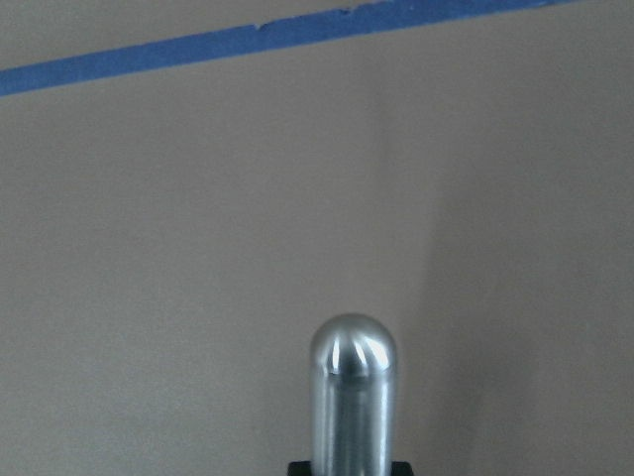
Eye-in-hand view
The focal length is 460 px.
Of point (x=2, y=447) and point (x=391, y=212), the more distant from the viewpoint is point (x=2, y=447).
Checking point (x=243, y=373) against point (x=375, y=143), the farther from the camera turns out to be point (x=243, y=373).
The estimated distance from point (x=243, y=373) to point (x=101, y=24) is 150 millimetres.
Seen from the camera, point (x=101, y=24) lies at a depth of 175 millimetres.
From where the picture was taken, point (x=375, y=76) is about 162 millimetres away.
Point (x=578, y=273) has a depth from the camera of 166 millimetres.
